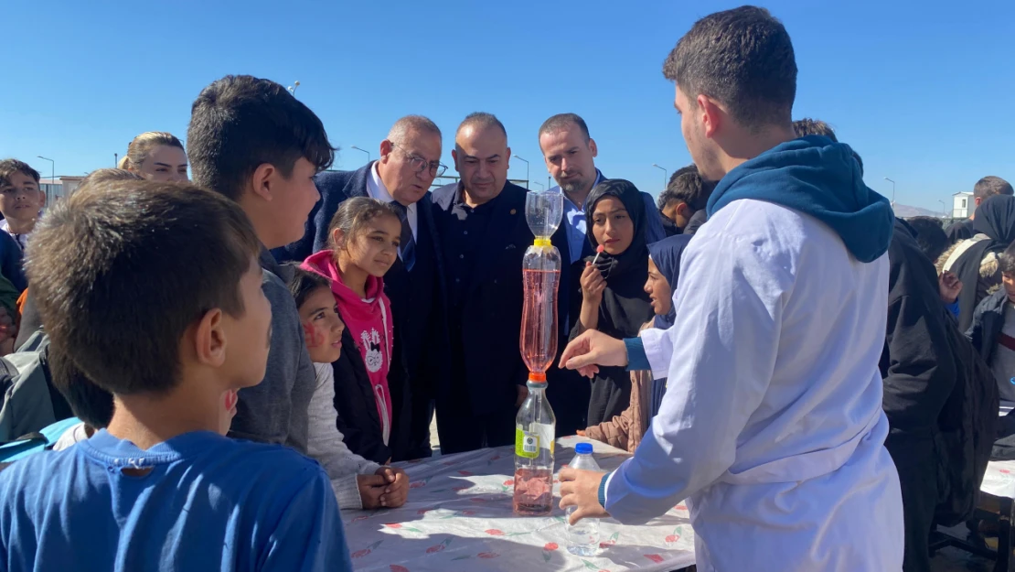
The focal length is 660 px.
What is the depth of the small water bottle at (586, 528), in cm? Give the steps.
Edges: (583, 442), (582, 556)
Real span ≈ 32.9 cm
Apparent span = √((583 − 582)² + (556 − 442)²) = 114 px
Distance = focal length × real span / apparent span = 660 × 32.9 / 114 = 190.5 cm
